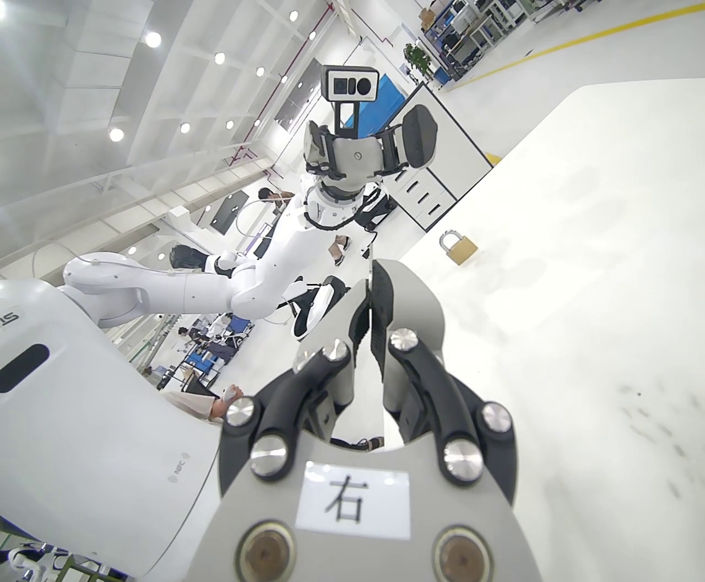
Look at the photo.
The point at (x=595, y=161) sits 0.331 m from the camera.
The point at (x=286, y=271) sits 0.538 m from the camera.
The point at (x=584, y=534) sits 0.147 m from the camera.
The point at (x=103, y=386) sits 0.333 m from the camera.
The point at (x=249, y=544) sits 0.054 m from the camera.
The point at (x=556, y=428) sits 0.204 m from the camera.
